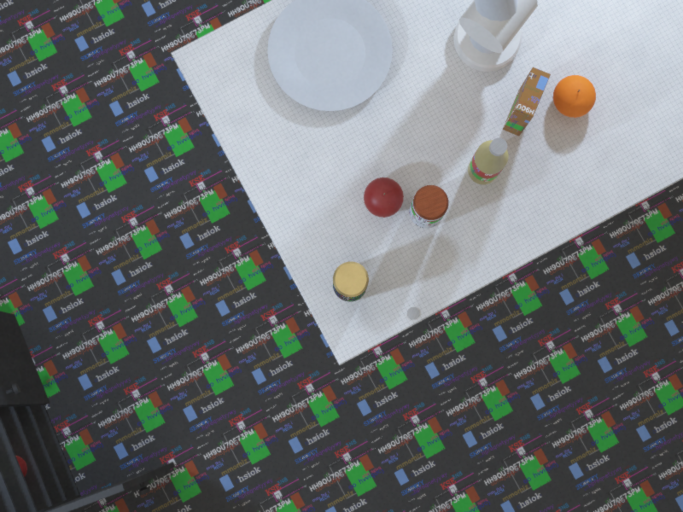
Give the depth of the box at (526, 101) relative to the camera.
2.25 metres
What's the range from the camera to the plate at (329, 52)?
2.44 metres
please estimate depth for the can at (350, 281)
2.27 metres
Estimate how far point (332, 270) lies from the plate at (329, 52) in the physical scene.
0.43 metres
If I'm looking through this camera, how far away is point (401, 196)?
2.36 metres
